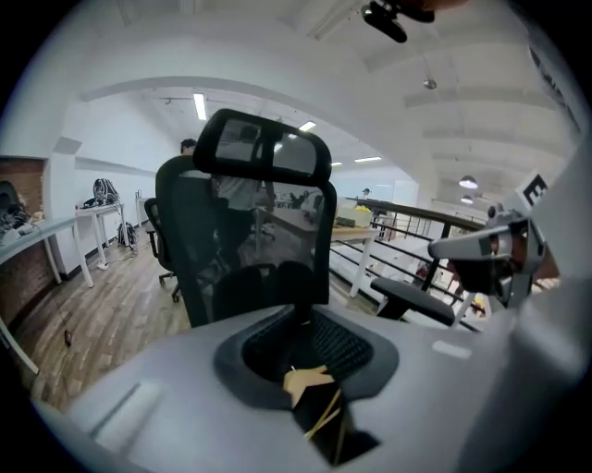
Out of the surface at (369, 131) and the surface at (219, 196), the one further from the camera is the surface at (369, 131).
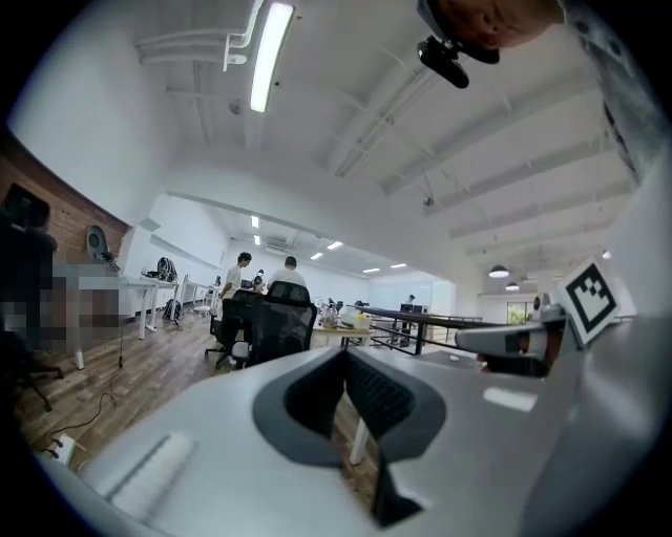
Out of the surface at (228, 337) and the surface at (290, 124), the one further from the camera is the surface at (290, 124).
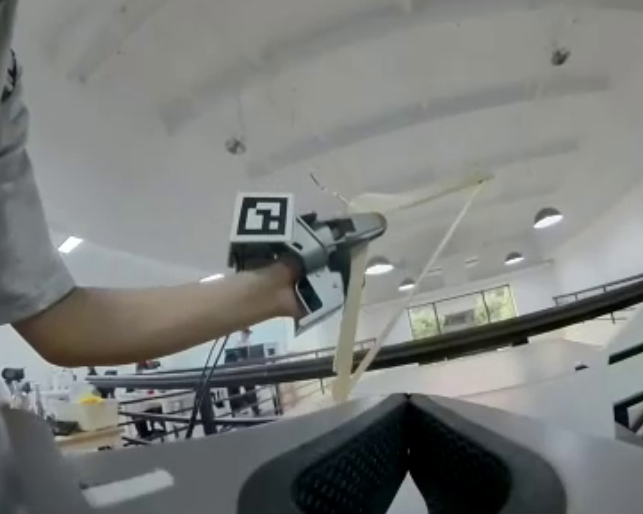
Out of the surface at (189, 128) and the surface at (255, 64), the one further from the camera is the surface at (189, 128).
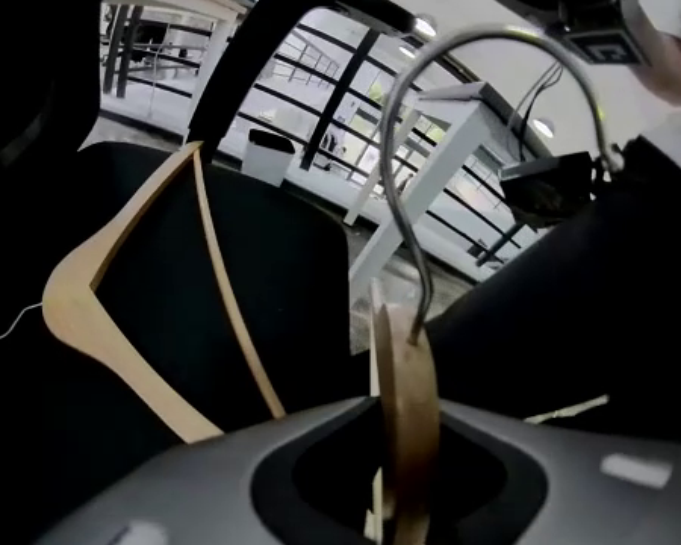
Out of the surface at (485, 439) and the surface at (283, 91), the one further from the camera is the surface at (283, 91).
